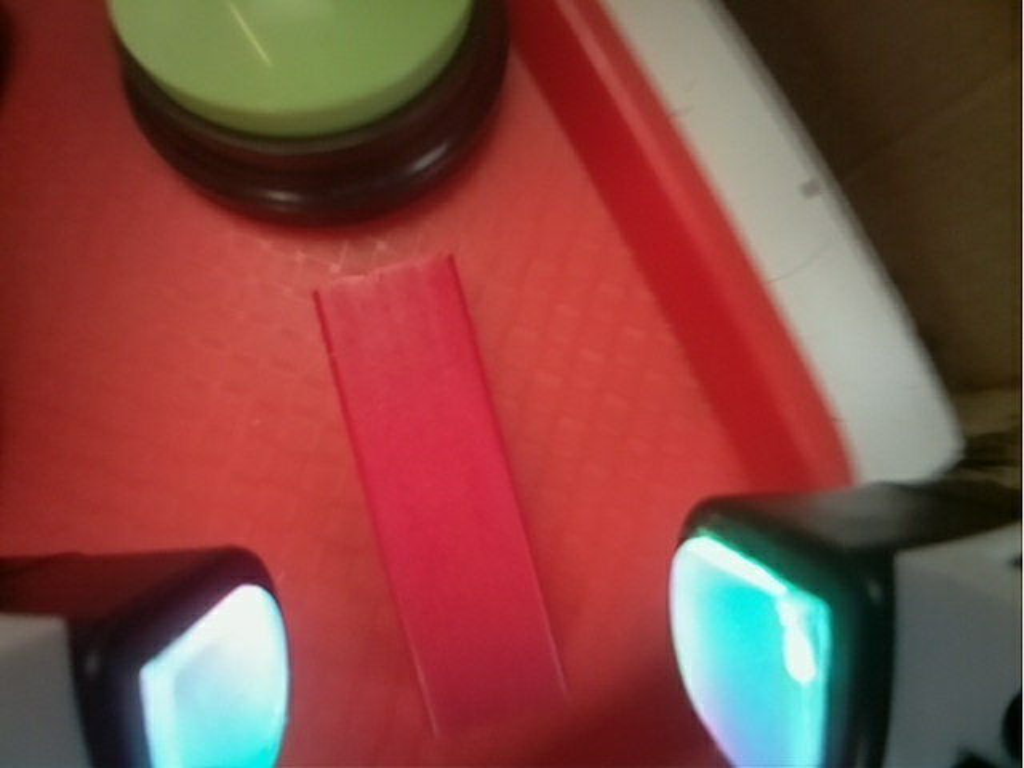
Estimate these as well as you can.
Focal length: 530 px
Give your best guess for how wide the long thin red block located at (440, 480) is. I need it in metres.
Maybe 0.029 metres.
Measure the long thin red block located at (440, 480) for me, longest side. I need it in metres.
Looks like 0.092 metres.
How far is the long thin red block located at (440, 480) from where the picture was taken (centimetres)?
About 10.3 centimetres.
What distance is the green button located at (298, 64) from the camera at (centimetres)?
The camera is 9.3 centimetres from the green button located at (298, 64).
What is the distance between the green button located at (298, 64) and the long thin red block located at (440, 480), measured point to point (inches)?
Estimated: 3.2 inches.
